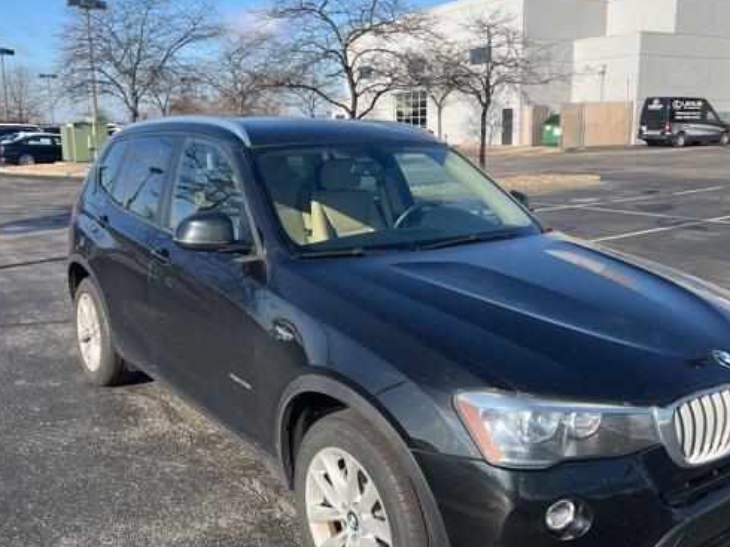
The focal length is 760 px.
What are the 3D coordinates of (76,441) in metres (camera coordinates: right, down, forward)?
(-1.62, 0.95, 4.33)

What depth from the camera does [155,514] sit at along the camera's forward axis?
11.5 feet

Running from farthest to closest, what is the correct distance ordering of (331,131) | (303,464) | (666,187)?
(666,187) → (331,131) → (303,464)

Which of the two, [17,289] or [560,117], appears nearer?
[17,289]

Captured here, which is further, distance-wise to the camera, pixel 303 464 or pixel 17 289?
pixel 17 289

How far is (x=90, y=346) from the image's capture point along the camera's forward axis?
5.19m

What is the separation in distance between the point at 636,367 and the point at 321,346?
1.08 m

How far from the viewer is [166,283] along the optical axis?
3.83 metres

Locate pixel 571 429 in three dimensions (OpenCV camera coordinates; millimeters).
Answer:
(611, 463, 2237)

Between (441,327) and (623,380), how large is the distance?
1.97 ft

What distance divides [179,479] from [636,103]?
51.6 meters

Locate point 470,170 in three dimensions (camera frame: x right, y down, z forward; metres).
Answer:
(0.61, -0.60, 4.43)

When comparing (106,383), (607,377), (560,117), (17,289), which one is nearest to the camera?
(607,377)

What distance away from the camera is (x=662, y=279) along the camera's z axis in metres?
3.34

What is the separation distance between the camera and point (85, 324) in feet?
17.1

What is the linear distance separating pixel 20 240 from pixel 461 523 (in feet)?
38.3

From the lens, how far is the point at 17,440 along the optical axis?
4370 mm

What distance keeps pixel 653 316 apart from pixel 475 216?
131 centimetres

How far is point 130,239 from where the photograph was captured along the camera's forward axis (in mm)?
4300

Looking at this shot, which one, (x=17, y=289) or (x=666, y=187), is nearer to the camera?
(x=17, y=289)

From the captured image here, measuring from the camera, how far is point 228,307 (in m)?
3.29

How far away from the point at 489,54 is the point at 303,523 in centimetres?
2656

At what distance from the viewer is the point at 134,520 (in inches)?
136
